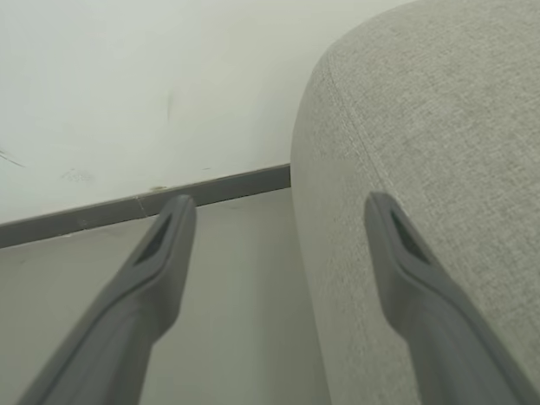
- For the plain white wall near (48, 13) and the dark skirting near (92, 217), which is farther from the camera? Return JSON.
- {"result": "dark skirting"}
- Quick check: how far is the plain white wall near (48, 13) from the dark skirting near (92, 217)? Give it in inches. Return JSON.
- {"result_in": 12.9}
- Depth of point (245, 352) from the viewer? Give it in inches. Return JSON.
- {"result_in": 20.7}
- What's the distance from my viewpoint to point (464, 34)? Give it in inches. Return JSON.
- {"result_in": 9.4}
